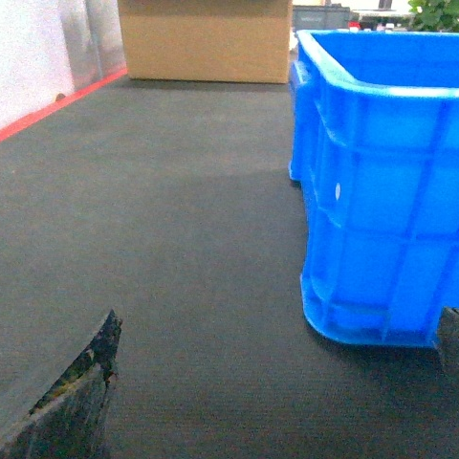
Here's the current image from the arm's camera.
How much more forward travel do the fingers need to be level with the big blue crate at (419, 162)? It's 10.7 cm.
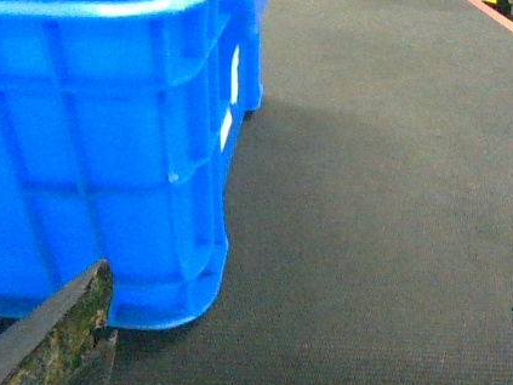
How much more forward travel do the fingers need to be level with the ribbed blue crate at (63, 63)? It's 9.2 cm.
